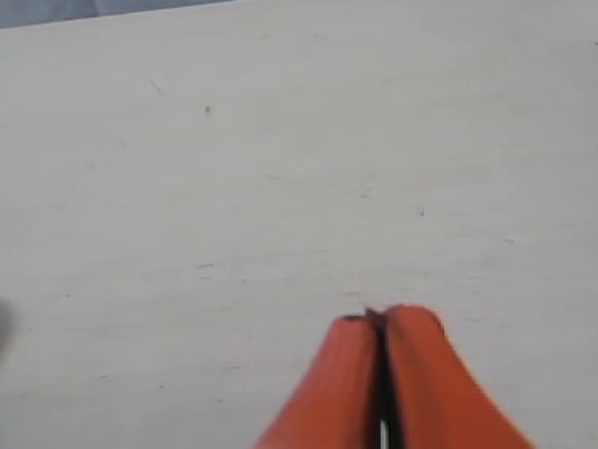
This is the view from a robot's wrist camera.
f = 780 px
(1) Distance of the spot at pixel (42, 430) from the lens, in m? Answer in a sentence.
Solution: Relative to the camera, the spot at pixel (42, 430) sits at a depth of 0.339 metres.
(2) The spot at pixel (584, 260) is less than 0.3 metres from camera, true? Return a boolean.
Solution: false
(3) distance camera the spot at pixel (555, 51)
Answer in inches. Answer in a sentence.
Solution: The range from the camera to the spot at pixel (555, 51) is 20.2 inches.
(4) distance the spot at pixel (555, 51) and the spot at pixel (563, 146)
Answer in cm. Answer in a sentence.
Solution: The actual distance between the spot at pixel (555, 51) and the spot at pixel (563, 146) is close to 11.4 centimetres.
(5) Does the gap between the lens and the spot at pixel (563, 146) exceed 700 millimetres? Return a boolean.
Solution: false
